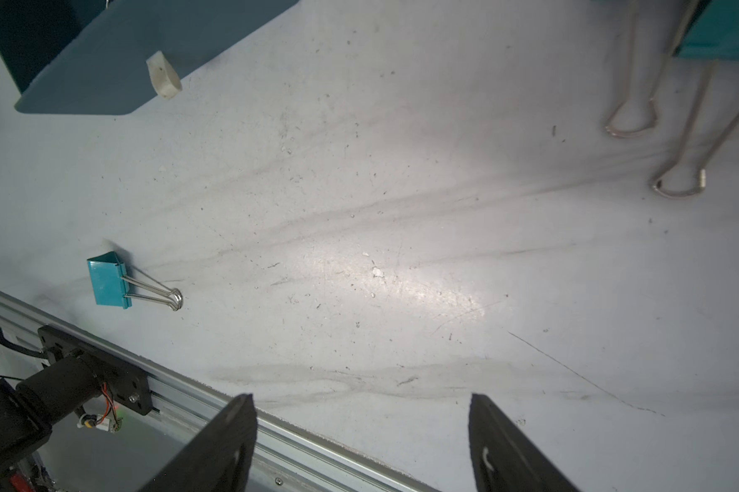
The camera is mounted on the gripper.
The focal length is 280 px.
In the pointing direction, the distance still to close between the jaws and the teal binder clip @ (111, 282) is 17.9 cm.
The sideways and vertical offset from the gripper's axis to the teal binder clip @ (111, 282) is 26.0 cm left and 6.8 cm down.
